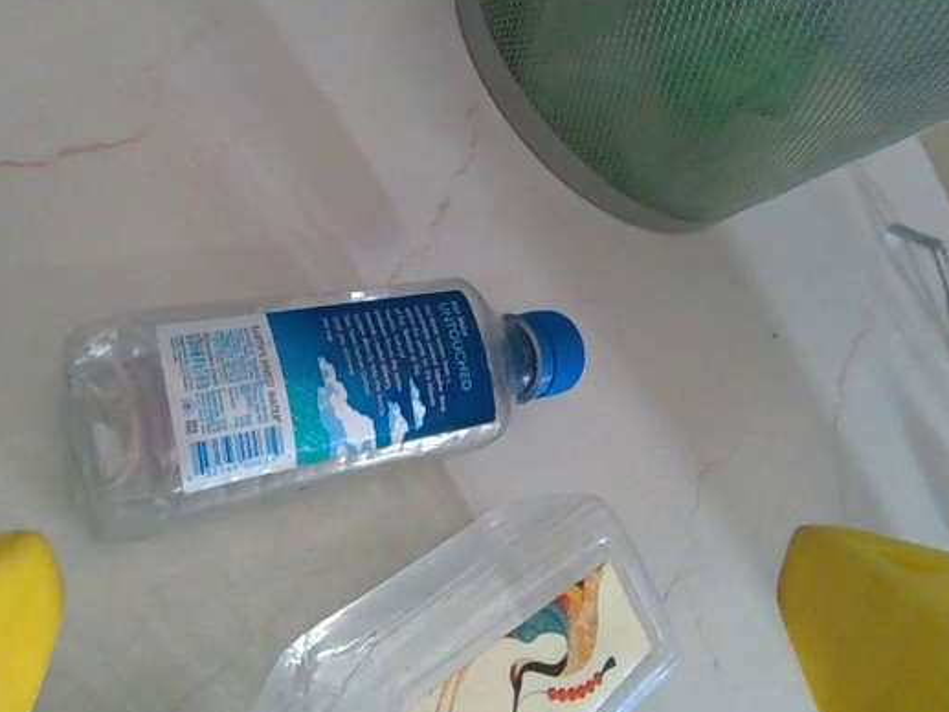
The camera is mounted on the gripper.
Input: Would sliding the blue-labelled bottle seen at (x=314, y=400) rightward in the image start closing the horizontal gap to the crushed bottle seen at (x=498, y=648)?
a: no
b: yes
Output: b: yes
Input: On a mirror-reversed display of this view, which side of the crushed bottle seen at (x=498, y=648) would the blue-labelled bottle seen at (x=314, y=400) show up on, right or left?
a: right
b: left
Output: a: right
